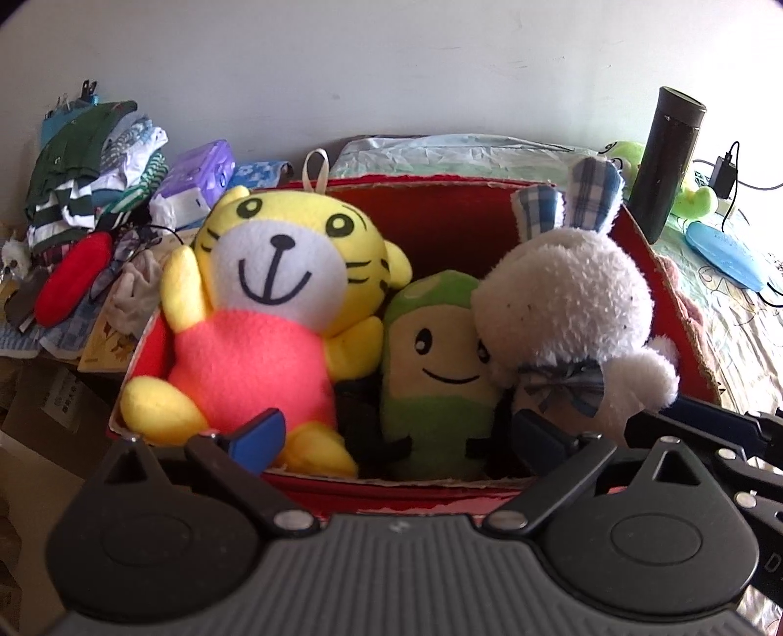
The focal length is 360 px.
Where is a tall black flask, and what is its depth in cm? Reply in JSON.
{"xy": [671, 162], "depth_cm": 30.2}
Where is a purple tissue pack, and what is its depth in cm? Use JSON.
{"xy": [200, 176], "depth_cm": 42.7}
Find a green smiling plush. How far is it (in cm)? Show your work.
Location: (440, 371)
Endpoints: (382, 375), (491, 375)
Size in the image = 491 - 382 = 109 px
True size ≈ 5.7 cm
Depth = focal length * true size / size in the image = 360 * 5.7 / 109 = 18.8 cm
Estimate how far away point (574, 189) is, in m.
0.169
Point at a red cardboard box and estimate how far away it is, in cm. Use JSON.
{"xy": [440, 225], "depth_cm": 25.3}
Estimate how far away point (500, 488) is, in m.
0.114
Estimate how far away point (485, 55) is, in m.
0.453
